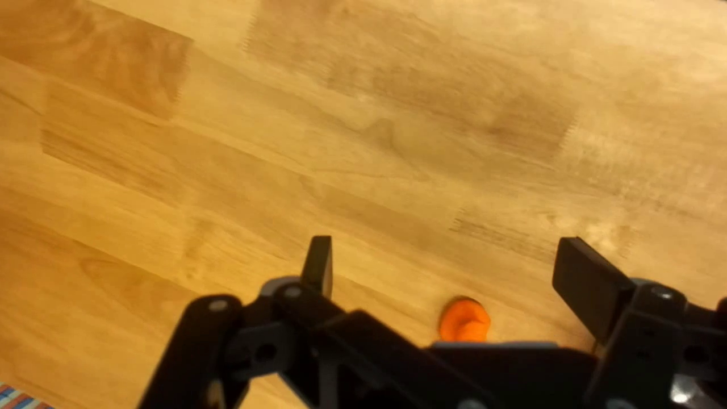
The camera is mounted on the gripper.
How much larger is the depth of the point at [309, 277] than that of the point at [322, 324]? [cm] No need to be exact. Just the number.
3
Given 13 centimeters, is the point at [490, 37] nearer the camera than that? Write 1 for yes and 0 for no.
0
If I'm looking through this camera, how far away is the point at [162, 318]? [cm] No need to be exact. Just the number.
43
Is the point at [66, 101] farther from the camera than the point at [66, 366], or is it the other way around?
point at [66, 366]
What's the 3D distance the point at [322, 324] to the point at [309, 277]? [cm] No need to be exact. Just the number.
3
